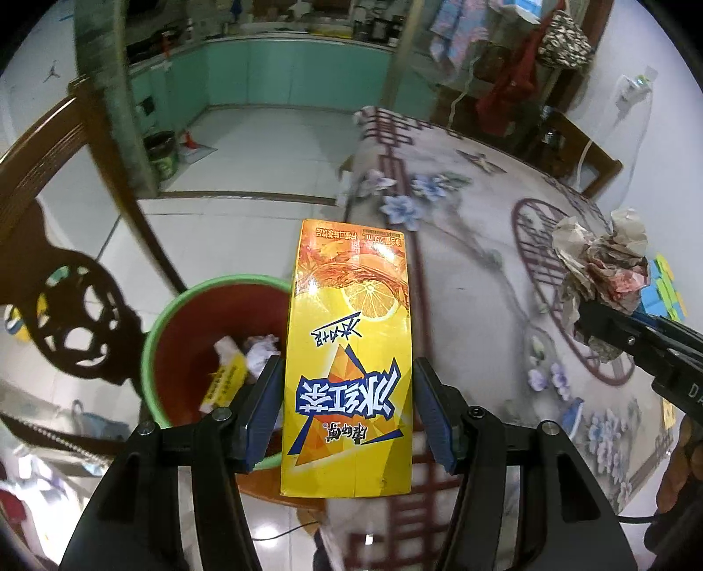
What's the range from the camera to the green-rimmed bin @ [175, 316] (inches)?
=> 11.6 inches
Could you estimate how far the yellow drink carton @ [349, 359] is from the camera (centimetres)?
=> 11.1 centimetres
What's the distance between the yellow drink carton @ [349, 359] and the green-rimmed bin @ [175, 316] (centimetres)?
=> 28.9 centimetres
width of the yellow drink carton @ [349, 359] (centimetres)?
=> 5.5 centimetres
